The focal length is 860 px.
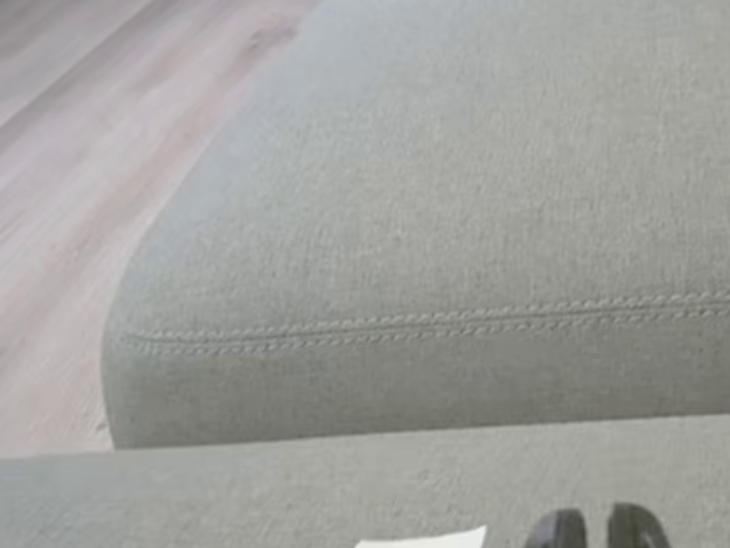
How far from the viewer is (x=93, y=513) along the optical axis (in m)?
0.312

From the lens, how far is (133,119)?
178.0 cm

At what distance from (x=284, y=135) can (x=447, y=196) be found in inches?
5.62

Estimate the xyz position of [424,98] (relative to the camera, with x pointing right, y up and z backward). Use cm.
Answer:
(3.7, 9.9, -53.7)

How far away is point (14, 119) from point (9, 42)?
54.5 cm

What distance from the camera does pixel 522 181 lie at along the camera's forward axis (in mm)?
444

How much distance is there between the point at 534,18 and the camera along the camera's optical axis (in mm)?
584

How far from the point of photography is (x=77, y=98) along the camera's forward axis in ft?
6.425

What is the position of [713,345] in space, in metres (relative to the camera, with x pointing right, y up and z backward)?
(0.152, -0.028, -0.364)

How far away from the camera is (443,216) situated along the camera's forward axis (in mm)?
447

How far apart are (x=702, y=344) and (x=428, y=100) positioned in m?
0.234

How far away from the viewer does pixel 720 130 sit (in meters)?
0.425

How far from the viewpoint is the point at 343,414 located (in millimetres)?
431

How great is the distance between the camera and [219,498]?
11.95 inches

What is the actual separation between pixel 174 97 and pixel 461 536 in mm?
1662

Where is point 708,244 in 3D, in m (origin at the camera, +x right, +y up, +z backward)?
(0.152, 0.017, -0.378)
